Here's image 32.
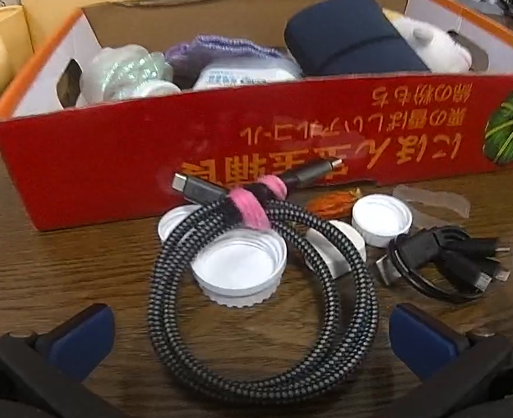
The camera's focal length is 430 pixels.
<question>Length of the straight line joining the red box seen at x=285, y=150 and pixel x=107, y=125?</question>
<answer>Approximately 84 mm</answer>
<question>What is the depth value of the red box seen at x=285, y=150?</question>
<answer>Approximately 207 mm</answer>
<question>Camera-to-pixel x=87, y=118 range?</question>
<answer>Approximately 176 mm</answer>
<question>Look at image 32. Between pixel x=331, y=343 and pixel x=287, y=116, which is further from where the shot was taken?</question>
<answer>Pixel x=287, y=116</answer>
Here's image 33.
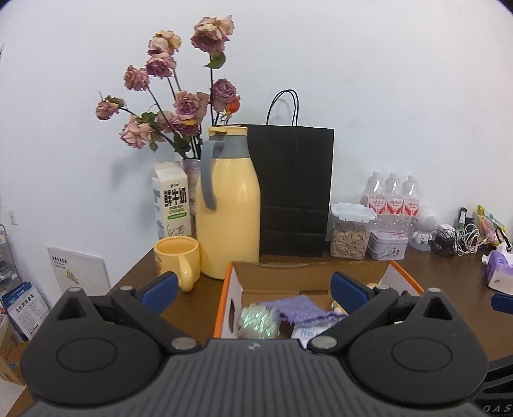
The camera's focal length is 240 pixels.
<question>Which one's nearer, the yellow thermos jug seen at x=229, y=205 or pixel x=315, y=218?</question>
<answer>The yellow thermos jug seen at x=229, y=205</answer>
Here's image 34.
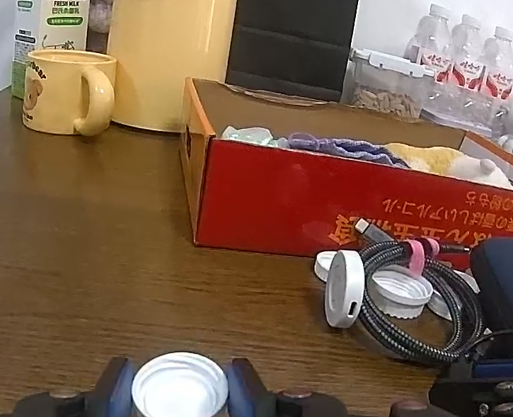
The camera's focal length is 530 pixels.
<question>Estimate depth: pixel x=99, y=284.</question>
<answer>Approximately 270 mm</answer>
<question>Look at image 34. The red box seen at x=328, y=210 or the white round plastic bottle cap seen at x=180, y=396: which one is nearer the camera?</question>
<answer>The white round plastic bottle cap</answer>
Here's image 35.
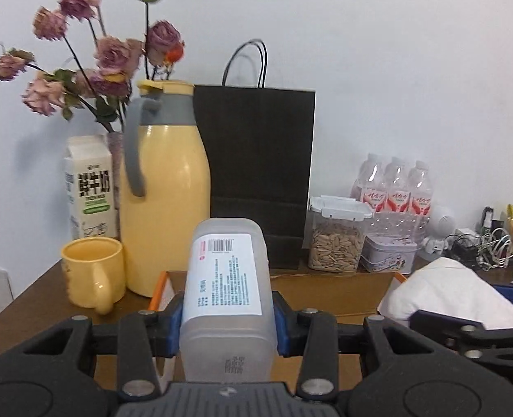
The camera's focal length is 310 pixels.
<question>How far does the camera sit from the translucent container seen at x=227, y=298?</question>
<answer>Approximately 120 mm</answer>
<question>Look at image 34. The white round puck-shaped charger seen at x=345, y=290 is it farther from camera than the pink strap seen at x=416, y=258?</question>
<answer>No</answer>
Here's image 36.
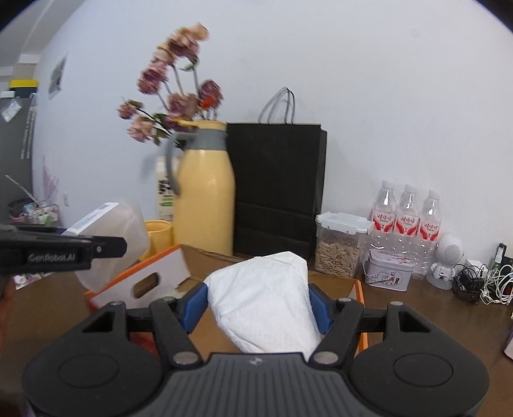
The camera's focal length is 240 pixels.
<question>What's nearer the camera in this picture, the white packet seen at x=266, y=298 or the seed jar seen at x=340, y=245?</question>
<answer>The white packet</answer>
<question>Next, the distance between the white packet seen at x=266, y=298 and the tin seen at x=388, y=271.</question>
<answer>Approximately 436 mm</answer>
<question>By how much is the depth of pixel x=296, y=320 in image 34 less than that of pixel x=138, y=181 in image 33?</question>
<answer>448 mm</answer>
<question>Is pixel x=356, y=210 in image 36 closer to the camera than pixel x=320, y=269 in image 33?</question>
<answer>No</answer>
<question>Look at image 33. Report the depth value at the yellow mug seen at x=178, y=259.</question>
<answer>Approximately 429 mm</answer>
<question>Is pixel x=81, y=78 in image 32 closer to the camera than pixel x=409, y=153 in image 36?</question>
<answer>Yes</answer>
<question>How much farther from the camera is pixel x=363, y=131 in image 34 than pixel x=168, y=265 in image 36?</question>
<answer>158 mm</answer>
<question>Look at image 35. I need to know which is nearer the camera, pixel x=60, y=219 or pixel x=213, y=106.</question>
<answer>Pixel x=213, y=106</answer>
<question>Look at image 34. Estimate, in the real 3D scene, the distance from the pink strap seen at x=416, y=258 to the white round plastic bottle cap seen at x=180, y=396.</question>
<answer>Approximately 212 mm</answer>
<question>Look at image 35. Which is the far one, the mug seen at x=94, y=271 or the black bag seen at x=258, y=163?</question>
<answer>The black bag</answer>
